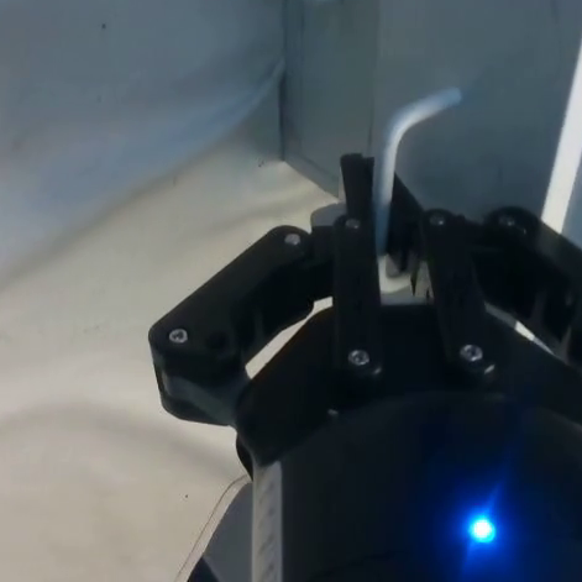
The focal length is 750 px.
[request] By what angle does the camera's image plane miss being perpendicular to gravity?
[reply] Roughly 52°
